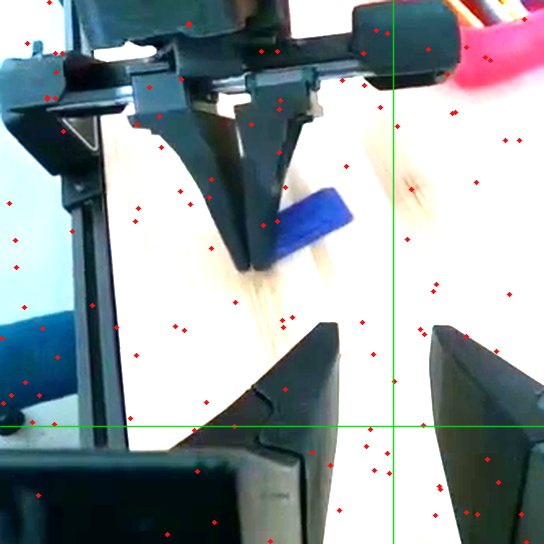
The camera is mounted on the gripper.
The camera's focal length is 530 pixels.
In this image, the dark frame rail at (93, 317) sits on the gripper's left.
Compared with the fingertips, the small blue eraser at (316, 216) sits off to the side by 1.8 cm left.
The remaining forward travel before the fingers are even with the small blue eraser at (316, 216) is 15.1 cm.
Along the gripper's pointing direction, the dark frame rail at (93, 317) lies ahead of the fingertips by 13.4 cm.
